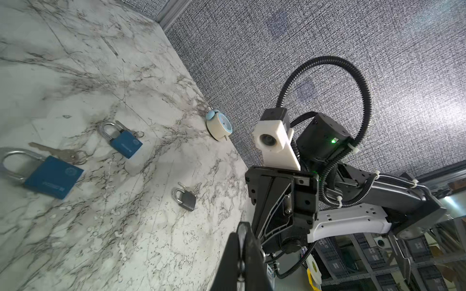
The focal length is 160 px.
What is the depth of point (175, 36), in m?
0.653
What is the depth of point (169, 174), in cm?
33.0
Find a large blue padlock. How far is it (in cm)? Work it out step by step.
Position in the image: (125, 142)
Edge pixels: (112, 146), (126, 127)
Span in the image = sqrt((126 - 112)^2 + (146 - 127)^2) = 24 px
Actual span: about 3.8 cm
Distance = focal length * actual span / span in the image = 160 * 3.8 / 24 = 25.3 cm
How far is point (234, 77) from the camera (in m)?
0.657
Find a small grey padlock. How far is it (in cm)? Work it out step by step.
Position in the image: (187, 201)
Edge pixels: (174, 188), (194, 206)
Span in the image = sqrt((194 - 174)^2 + (206 - 188)^2) = 27 px
Actual span: about 5.2 cm
Distance = focal length * actual span / span in the image = 160 * 5.2 / 27 = 30.8 cm
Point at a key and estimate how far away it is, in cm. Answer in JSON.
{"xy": [67, 155], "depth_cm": 20.6}
